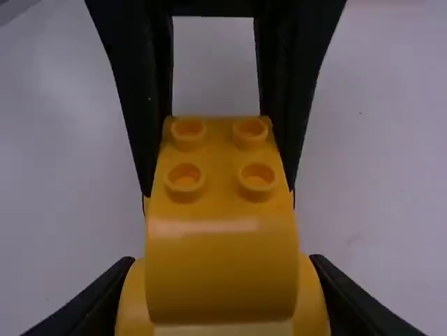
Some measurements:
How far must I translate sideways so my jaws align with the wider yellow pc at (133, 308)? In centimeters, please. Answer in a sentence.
The TCP must translate sideways to align with the wider yellow pc at (133, 308), by 2.2 cm left.
